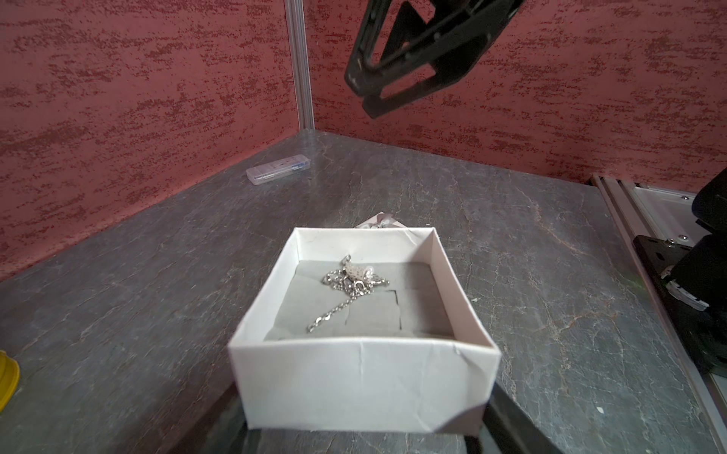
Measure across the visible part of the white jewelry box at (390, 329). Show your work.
Real size ≈ 7.0 cm
Opposite edges: (238, 325), (487, 332)
Size in pixels = √((487 - 238)² + (332 - 325)²) = 249 px
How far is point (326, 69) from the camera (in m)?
0.687
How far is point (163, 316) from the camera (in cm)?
27.6
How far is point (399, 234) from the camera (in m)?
0.133
